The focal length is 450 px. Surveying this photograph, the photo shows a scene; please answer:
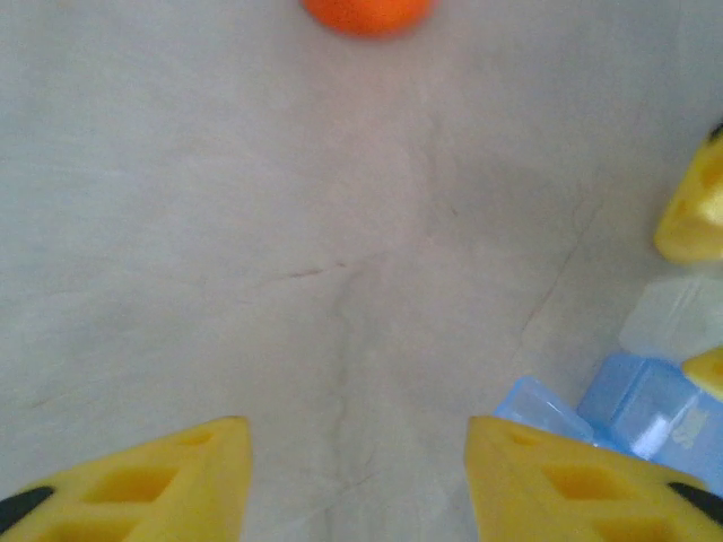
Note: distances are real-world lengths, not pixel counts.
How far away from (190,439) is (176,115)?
10.9 cm

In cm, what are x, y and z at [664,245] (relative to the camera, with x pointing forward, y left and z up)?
(14.9, -10.5, 0.9)

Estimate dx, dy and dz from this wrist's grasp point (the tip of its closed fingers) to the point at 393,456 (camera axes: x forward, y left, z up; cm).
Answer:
(4.8, -1.1, -2.3)

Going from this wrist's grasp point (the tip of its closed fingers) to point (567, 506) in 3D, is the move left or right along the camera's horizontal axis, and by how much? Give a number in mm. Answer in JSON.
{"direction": "right", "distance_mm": 27}

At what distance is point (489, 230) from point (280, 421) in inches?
3.63

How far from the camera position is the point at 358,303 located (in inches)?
5.67

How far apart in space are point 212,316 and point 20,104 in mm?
93

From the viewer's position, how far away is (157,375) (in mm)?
138

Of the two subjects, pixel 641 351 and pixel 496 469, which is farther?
pixel 641 351

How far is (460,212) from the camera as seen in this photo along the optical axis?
14.9cm

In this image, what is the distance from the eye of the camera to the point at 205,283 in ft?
0.463

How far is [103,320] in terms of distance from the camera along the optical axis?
0.138 m

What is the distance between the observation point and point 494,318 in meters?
0.147

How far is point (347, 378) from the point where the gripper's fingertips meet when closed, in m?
0.049

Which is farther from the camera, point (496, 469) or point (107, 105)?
point (107, 105)

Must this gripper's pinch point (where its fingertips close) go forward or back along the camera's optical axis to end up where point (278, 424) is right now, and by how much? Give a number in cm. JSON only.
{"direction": "forward", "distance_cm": 4.6}

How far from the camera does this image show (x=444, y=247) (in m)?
0.148

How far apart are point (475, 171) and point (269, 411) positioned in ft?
0.341

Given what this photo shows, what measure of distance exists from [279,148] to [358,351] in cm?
7.2

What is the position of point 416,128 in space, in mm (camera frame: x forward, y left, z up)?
(151, -21, 49)

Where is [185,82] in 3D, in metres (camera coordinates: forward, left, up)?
(0.146, 0.056, 0.063)

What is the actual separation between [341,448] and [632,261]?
117mm

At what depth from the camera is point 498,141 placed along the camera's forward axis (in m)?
0.152

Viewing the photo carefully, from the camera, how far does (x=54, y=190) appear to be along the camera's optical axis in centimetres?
14.0

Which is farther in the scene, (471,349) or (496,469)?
(471,349)
